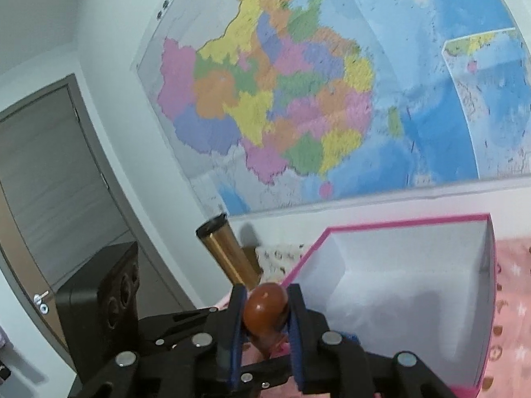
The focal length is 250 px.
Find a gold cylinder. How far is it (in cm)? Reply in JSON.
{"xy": [229, 253], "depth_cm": 57.8}
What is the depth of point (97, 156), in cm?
119.1
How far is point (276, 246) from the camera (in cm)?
62.9
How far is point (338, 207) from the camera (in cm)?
45.4
